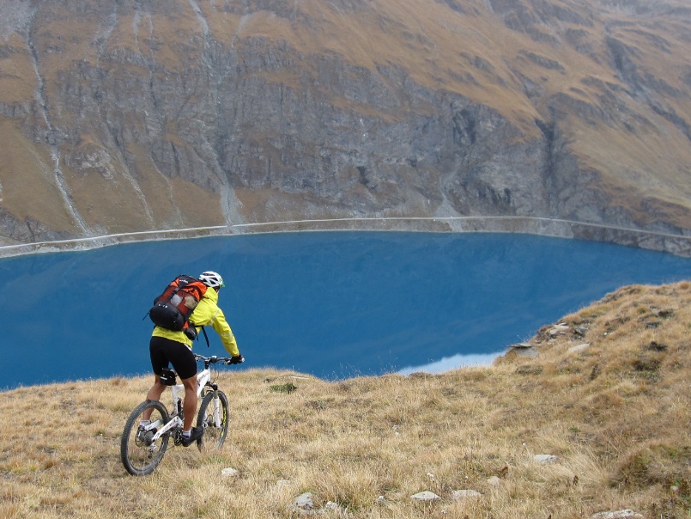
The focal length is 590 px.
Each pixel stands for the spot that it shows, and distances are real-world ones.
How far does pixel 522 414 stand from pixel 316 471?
178 inches

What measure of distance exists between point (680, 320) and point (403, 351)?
30.0 meters

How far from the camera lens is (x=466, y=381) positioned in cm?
1461

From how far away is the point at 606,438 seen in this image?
934 centimetres

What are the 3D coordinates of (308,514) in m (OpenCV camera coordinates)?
(-0.46, 3.18, 7.21)

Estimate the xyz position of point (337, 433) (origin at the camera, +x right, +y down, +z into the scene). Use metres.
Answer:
(-0.16, 3.32, 11.14)

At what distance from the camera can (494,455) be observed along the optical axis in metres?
9.34

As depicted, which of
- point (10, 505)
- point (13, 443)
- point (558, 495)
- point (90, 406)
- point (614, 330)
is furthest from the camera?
point (614, 330)

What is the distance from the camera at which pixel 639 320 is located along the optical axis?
52.5 ft

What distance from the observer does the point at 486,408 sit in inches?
481

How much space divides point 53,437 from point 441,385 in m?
8.67

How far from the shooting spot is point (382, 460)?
31.0 feet

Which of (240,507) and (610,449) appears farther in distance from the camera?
(610,449)

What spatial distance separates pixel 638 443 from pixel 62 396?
12.7m

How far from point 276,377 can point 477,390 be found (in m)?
7.93

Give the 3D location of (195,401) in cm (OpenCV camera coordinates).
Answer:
(-229, 217, 876)

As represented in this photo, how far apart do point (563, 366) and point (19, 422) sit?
11775mm

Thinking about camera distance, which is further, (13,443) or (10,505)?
(13,443)

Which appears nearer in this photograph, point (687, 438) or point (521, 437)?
point (687, 438)

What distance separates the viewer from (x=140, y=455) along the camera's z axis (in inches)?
343

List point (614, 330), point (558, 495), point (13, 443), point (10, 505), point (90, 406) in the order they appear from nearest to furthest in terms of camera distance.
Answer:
point (10, 505) → point (558, 495) → point (13, 443) → point (90, 406) → point (614, 330)

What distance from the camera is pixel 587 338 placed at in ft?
55.3

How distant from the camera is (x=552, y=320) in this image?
179 ft
